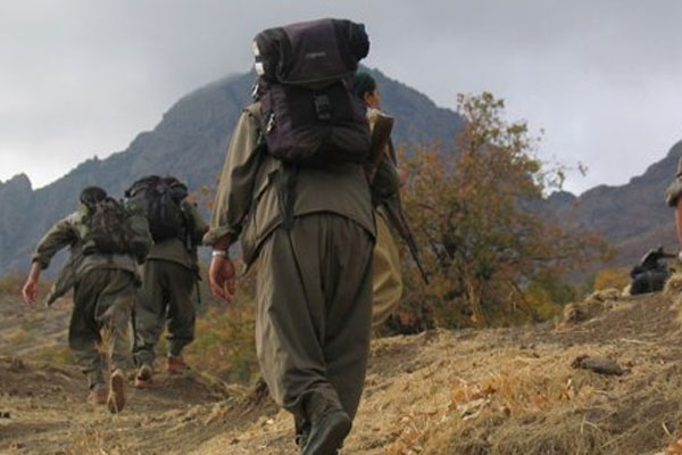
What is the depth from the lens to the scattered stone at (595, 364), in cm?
584.4
